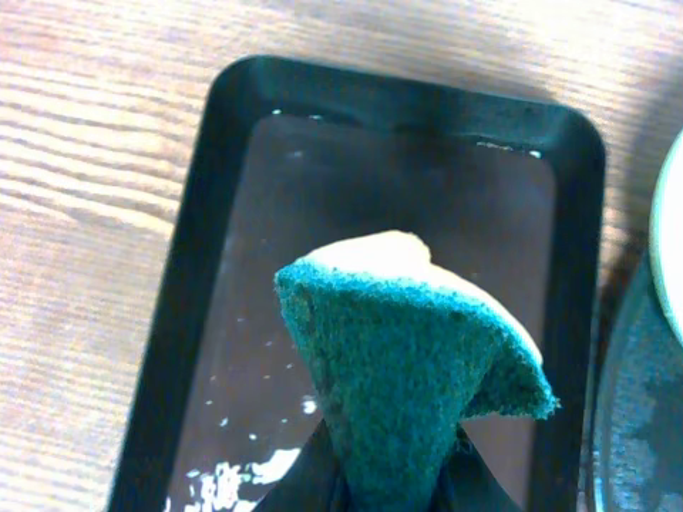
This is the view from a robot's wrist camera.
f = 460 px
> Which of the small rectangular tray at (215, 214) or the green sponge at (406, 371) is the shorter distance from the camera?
the green sponge
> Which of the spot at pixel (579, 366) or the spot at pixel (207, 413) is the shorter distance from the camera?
the spot at pixel (579, 366)
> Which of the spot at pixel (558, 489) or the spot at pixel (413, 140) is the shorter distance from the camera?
the spot at pixel (558, 489)
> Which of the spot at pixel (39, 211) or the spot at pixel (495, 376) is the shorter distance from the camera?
the spot at pixel (495, 376)
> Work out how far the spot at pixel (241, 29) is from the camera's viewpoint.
about 10.6 inches
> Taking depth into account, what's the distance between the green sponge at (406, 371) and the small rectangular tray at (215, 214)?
about 7.5 inches
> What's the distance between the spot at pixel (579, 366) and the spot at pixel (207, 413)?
about 7.0 inches
